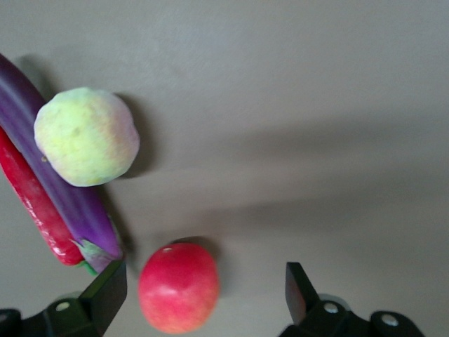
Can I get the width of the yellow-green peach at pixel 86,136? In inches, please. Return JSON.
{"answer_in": 2.8}
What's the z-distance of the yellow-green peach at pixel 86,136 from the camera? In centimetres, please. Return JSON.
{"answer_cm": 19.3}
